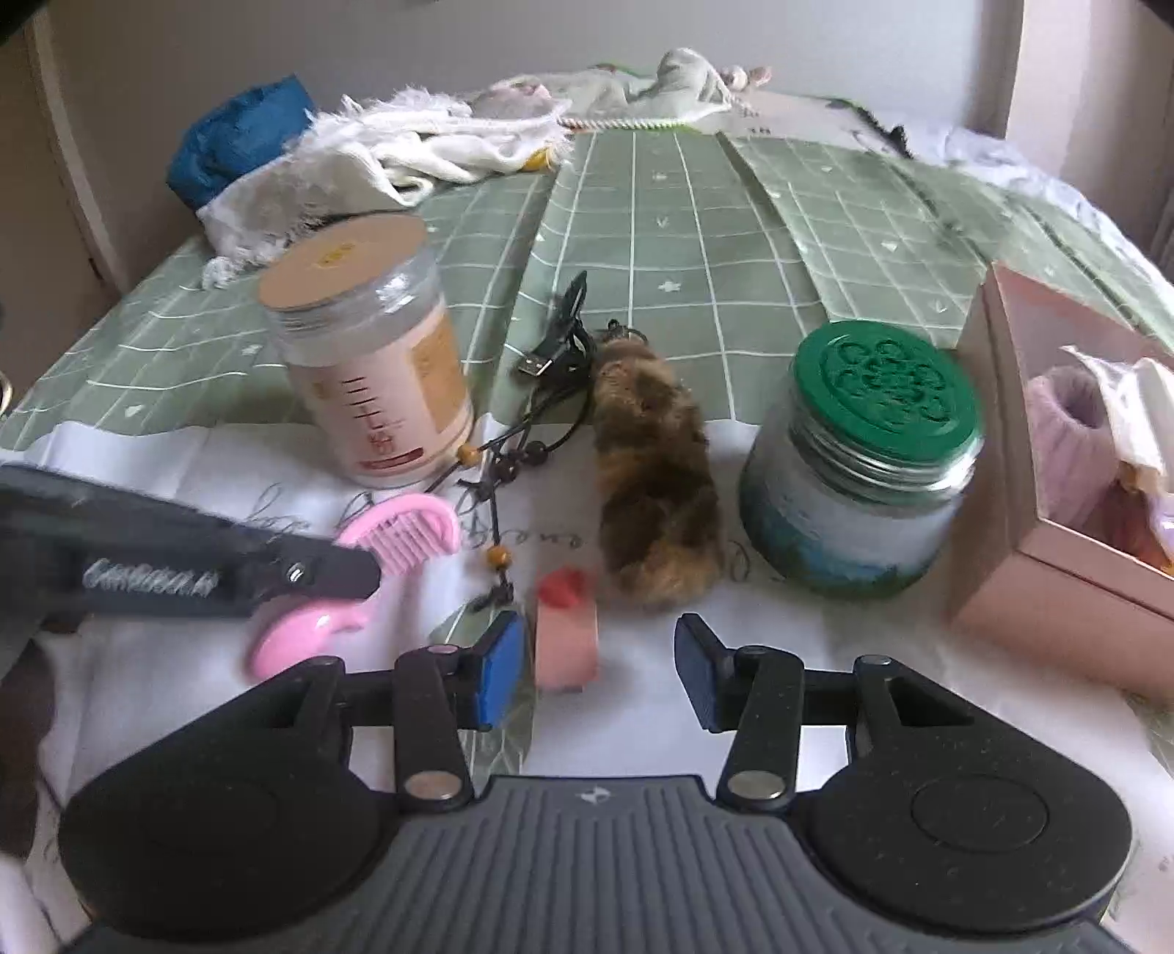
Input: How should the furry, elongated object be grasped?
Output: Gently, around its middle.
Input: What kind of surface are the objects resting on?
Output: They rest on what appears to be a bed with a patterned fabric cover, partly overlaid with a white cloth bearing script.
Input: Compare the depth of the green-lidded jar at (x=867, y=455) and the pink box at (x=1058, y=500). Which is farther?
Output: the pink box
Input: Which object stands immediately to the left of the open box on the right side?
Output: A jar with a green lid stands immediately to the left of the open box.
